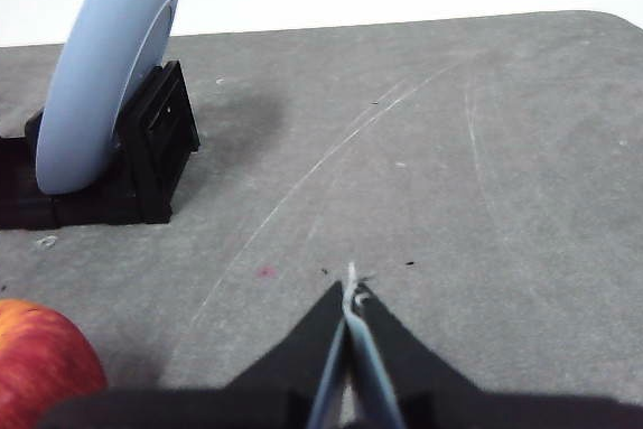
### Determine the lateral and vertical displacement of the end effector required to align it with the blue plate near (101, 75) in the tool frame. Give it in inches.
5.3 to the left, then 1.3 up

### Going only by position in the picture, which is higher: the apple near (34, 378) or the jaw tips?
the jaw tips

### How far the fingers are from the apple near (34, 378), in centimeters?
13.2

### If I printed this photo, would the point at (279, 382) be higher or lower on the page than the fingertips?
lower

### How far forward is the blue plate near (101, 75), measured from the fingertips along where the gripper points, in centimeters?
16.8

